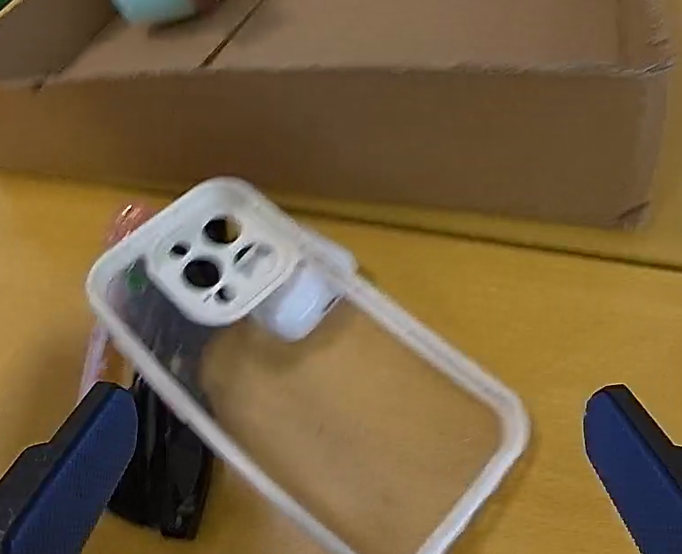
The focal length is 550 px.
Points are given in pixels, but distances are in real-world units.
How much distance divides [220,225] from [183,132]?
0.05 meters

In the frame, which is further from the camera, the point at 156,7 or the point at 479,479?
the point at 156,7

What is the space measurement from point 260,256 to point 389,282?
1.90 inches

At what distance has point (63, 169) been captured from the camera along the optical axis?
11.29 inches

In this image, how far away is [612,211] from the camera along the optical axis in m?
0.18

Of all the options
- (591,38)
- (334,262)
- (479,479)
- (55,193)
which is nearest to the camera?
(479,479)

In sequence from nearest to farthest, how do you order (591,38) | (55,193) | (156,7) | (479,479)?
(479,479) → (591,38) → (55,193) → (156,7)

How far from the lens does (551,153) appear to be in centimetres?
16.5

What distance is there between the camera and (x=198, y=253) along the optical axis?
0.646 ft

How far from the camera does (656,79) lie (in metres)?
0.13

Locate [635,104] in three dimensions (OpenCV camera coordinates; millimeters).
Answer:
(84, -48, 135)

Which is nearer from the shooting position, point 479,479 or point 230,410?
point 479,479

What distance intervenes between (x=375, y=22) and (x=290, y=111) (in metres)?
0.16

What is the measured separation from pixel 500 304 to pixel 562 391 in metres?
0.04

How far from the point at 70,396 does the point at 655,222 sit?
0.25 m

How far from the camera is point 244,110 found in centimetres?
19.2

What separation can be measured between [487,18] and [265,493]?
0.888 ft

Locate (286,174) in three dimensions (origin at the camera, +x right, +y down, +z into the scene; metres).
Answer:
(-0.022, -0.042, 0.221)

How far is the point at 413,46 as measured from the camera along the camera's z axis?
28.2 centimetres

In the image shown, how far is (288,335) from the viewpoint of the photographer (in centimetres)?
19.6

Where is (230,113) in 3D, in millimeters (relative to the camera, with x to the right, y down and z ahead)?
(-42, -60, 197)

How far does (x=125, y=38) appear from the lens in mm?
391

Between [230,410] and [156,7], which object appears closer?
[230,410]
